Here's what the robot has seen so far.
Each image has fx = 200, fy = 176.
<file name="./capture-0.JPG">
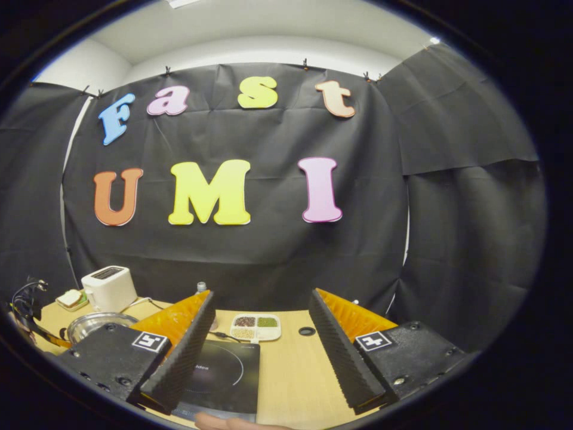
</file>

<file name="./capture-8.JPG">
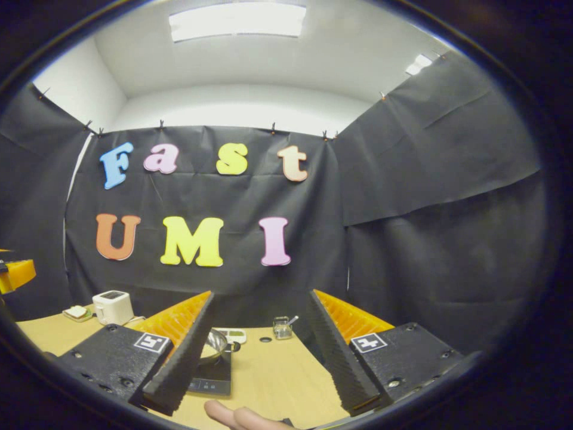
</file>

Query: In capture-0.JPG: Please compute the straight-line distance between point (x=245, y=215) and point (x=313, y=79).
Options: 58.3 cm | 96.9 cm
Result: 96.9 cm
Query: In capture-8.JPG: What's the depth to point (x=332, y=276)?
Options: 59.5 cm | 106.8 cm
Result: 106.8 cm
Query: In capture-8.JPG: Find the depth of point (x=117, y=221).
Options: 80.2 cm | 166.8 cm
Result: 80.2 cm
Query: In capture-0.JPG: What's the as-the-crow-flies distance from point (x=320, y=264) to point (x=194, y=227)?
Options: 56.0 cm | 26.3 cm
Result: 56.0 cm
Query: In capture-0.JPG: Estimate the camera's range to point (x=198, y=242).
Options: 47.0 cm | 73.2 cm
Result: 73.2 cm
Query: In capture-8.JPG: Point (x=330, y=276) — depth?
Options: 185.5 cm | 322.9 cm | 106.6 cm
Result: 106.6 cm
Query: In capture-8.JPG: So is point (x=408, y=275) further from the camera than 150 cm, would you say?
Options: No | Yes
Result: No
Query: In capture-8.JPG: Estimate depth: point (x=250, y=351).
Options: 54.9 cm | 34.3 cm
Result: 54.9 cm
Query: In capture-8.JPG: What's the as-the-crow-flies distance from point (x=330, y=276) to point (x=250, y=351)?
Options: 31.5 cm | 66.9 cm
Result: 66.9 cm
